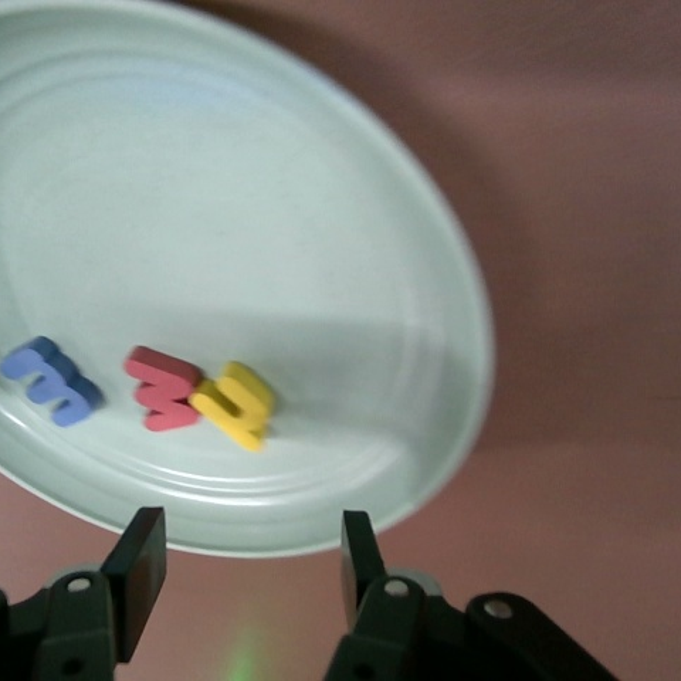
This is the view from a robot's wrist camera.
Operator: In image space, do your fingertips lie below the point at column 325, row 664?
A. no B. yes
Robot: A
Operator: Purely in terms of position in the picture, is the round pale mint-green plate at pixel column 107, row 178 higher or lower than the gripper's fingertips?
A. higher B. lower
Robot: A
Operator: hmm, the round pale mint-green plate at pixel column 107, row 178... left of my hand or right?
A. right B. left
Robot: B
